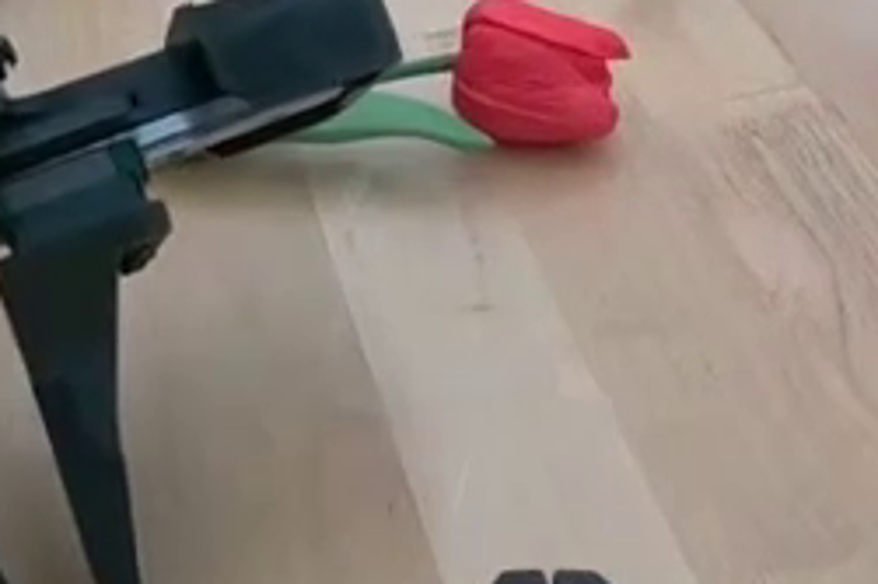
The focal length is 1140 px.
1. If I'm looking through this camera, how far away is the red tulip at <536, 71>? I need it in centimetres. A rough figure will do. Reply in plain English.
The distance from the camera to the red tulip at <536, 71> is 28 centimetres.
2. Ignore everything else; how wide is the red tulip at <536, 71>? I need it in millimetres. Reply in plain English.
To fit around the red tulip at <536, 71>, the fingers should spread 39 millimetres.
